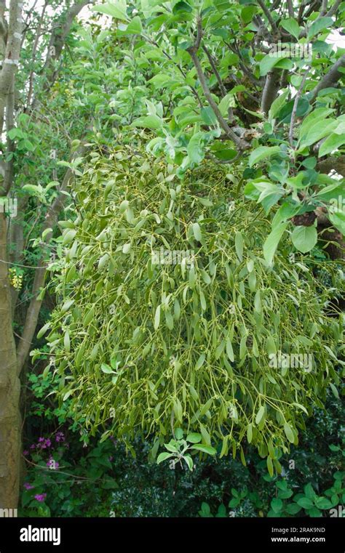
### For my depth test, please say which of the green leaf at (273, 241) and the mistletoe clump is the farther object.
The mistletoe clump

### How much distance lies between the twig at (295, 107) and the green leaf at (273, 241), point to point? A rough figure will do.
0.3 m

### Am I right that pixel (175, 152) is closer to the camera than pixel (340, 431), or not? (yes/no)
Yes

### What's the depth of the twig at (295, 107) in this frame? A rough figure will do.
1.4 m

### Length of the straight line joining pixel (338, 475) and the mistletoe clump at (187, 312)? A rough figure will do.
0.8 m

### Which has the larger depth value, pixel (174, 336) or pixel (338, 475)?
Pixel (338, 475)

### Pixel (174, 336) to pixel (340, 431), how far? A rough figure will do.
0.8 m

